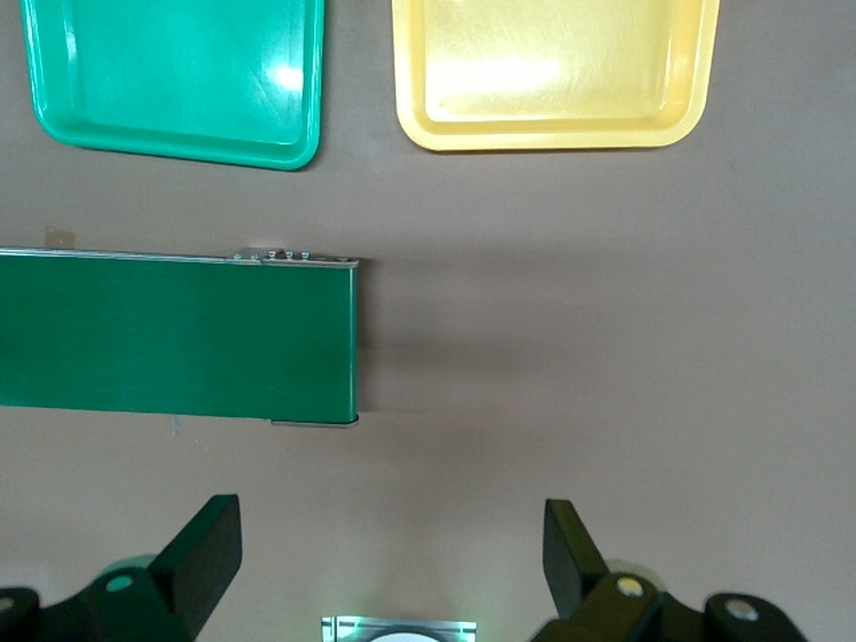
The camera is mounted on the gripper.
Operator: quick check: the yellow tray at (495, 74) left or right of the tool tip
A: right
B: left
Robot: A
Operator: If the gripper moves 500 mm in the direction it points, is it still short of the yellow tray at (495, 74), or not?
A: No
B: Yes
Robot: A
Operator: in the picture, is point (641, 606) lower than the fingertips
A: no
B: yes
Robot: B
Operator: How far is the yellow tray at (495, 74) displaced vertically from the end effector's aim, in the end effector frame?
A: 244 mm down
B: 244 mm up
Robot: B
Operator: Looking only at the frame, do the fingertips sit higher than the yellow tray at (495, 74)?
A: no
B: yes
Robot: A
